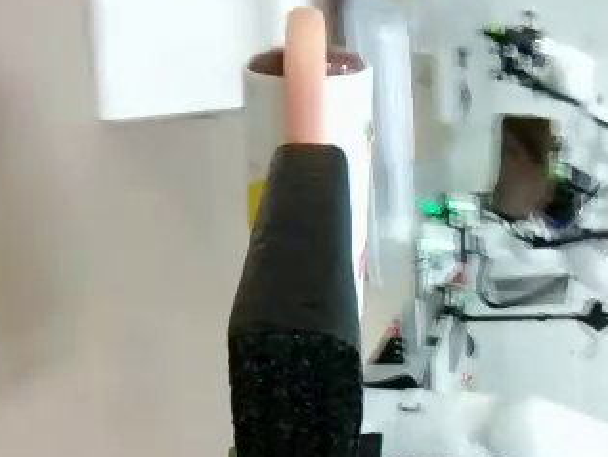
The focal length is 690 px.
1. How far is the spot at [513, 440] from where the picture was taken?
961 millimetres.
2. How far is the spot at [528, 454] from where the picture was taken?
943 millimetres.
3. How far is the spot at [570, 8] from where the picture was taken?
3625 millimetres.
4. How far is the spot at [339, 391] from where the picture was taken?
100 millimetres.
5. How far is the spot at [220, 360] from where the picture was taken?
476 millimetres.
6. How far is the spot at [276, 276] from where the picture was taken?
109 millimetres.
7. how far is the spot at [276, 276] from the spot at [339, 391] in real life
21 millimetres.
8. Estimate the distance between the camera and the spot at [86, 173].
332 millimetres.
